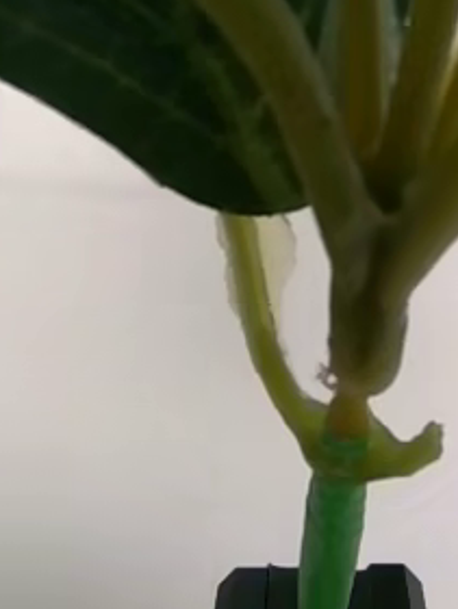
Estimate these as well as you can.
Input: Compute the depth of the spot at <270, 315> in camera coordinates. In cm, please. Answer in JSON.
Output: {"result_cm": 30.1}
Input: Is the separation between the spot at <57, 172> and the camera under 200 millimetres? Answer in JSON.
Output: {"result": false}
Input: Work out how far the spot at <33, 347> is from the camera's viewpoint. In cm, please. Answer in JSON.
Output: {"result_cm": 32.1}
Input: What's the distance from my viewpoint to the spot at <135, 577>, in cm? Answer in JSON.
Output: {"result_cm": 29.9}
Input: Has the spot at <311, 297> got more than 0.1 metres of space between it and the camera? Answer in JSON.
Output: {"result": true}
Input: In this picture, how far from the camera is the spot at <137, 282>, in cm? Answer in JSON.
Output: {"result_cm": 31.8}
